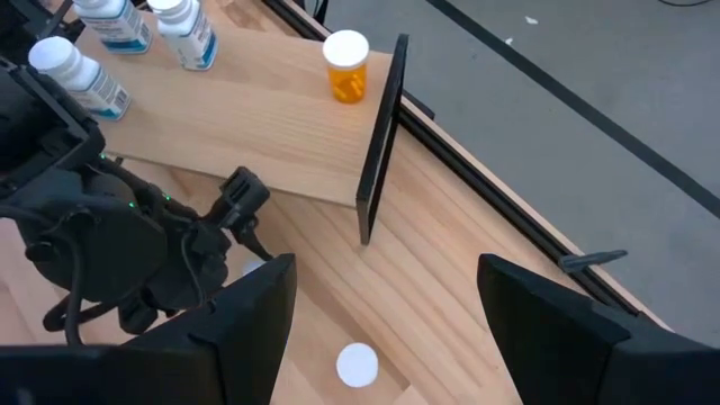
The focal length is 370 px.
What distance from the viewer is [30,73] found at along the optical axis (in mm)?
235

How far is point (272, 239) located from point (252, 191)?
18.8 cm

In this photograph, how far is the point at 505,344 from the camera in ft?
0.296

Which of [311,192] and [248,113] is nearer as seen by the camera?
[311,192]

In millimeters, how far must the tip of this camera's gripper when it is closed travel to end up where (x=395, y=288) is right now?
388

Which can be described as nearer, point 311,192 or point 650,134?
point 311,192

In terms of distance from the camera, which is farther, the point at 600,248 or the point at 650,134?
the point at 650,134

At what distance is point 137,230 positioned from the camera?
22.3cm

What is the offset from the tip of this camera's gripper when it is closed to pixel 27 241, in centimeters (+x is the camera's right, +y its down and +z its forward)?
(-19.2, 0.2, 9.0)

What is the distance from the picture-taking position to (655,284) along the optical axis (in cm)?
130.3

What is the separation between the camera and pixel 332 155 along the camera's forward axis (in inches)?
15.30

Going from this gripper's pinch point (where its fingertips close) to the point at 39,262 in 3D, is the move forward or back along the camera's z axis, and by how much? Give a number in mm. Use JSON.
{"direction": "forward", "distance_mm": 92}

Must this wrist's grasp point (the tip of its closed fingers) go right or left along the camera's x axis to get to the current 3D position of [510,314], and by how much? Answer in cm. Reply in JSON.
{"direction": "right", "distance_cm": 2.6}

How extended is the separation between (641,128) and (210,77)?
176.4 cm

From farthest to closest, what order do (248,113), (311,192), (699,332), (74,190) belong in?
(699,332) > (248,113) > (311,192) > (74,190)

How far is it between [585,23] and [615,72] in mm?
298

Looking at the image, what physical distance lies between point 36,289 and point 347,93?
49.7 cm

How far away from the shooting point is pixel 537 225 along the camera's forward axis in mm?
491

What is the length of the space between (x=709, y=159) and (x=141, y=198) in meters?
2.006

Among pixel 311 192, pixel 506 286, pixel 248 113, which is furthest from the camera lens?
pixel 248 113

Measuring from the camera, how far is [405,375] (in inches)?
17.58

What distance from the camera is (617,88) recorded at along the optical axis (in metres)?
1.592

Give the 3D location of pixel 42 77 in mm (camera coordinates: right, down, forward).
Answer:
(-211, -85, 242)

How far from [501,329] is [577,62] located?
1.946 m

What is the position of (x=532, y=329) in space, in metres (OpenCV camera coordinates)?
(0.038, 0.027, 0.079)

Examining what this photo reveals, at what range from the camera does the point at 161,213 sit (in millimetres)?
292

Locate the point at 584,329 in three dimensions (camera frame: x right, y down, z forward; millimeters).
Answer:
(40, 22, 64)
